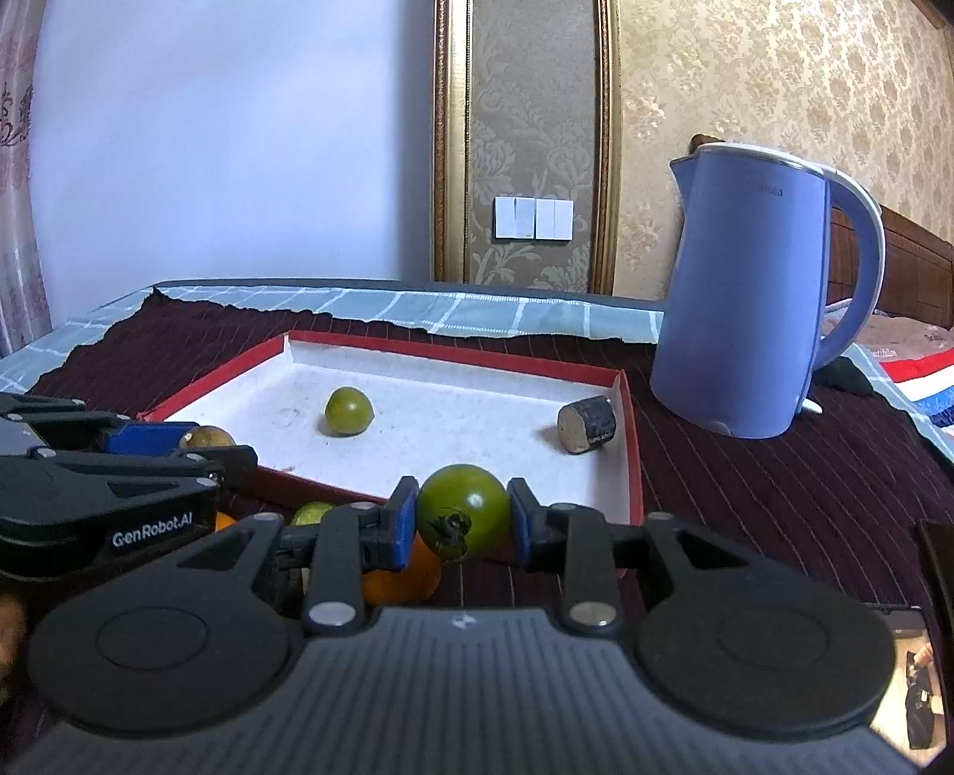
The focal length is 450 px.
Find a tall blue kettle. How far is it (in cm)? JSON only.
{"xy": [740, 351], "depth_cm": 29.6}
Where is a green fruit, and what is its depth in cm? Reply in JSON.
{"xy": [462, 515], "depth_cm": 12.0}
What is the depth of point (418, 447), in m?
0.301
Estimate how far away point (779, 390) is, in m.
0.295
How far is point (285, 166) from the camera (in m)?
0.901
